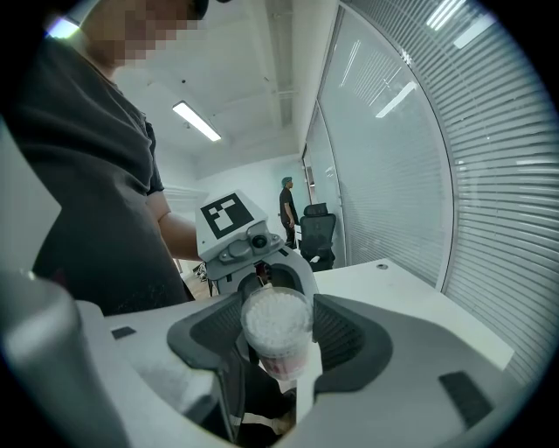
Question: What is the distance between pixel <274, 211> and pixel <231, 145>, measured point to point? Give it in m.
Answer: approximately 2.221 m

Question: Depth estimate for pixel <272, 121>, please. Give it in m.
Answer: approximately 2.864 m

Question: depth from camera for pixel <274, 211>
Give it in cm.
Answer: approximately 328.7 cm

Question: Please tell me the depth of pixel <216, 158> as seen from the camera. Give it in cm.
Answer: approximately 327.5 cm

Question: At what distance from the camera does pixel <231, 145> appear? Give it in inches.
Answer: approximately 126.4 in

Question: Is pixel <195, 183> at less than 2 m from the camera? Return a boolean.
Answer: false

